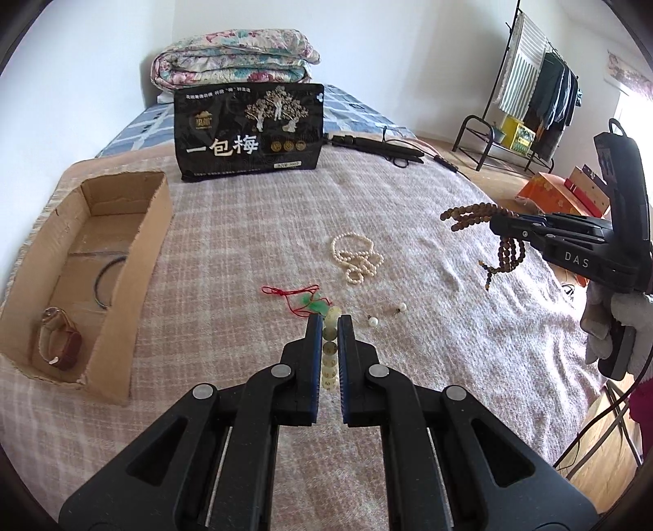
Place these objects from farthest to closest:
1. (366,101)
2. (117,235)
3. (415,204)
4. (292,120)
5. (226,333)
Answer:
(366,101) → (415,204) → (292,120) → (117,235) → (226,333)

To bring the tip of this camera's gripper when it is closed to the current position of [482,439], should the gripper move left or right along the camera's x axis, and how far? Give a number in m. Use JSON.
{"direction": "right", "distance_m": 0.042}

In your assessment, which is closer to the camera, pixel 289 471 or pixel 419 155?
pixel 289 471

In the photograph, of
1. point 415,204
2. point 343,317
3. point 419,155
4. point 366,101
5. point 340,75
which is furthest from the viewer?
point 366,101

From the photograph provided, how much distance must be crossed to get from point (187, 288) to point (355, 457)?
21.4 cm

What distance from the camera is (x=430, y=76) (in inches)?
57.20

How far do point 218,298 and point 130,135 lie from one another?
722mm

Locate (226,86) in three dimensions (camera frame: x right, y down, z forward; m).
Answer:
(-0.146, -0.248, 0.282)

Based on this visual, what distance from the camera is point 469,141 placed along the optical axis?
1891 mm

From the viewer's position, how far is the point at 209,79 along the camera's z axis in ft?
2.542

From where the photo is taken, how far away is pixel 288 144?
0.369m

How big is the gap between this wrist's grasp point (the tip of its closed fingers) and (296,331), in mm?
93

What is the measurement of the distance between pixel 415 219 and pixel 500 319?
192 millimetres

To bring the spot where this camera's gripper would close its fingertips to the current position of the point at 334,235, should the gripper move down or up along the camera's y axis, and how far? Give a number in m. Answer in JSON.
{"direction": "up", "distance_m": 0.062}

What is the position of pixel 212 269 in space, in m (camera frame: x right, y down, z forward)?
(-0.120, 0.012, 0.243)

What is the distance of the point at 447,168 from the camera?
0.556m

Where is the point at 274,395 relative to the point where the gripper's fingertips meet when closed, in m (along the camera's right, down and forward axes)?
(-0.015, 0.004, -0.068)

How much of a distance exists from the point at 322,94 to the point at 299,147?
0.100 meters

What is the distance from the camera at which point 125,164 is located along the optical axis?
362 mm

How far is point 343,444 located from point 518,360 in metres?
0.226

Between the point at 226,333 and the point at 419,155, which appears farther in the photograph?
the point at 419,155

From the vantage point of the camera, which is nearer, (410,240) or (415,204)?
(410,240)

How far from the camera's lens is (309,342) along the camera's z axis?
89mm

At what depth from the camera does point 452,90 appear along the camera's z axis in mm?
1563

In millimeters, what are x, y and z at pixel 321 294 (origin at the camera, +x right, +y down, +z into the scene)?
(-6, 36, 244)

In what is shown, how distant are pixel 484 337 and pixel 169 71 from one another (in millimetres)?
1276

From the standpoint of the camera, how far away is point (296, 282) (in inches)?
9.80
